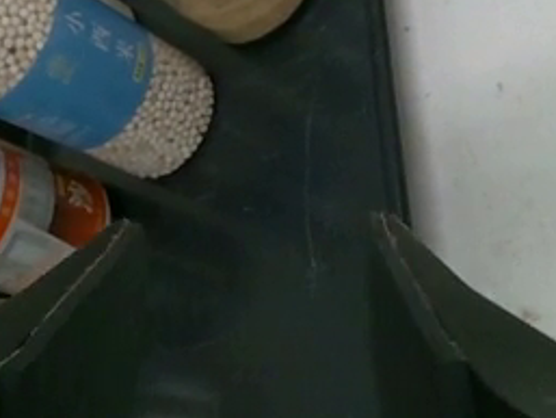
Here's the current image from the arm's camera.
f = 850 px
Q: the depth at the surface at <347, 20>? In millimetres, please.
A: 336
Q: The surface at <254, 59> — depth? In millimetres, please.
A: 363
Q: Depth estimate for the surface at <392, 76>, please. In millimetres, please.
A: 289
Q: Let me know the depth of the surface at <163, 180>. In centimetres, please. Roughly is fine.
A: 38
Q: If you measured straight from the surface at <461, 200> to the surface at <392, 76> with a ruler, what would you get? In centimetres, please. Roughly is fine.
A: 5
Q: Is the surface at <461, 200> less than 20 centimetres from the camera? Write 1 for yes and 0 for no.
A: 0
